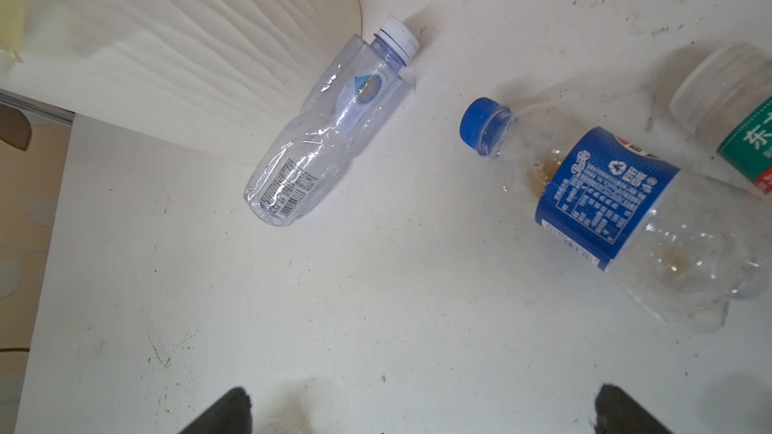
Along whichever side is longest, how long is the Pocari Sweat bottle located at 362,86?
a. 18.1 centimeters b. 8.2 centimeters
a
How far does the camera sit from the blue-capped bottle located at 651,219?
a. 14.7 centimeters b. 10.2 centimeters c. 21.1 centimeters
a
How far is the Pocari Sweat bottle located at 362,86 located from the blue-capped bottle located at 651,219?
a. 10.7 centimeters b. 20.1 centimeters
b
